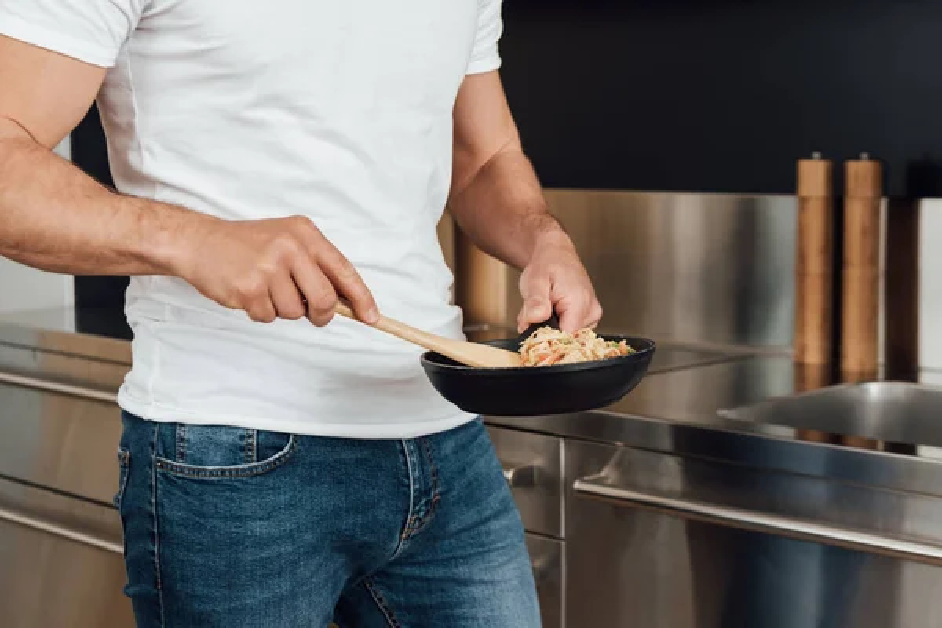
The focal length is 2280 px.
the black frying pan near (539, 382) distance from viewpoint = 2.3 metres.
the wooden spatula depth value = 2.3 metres.
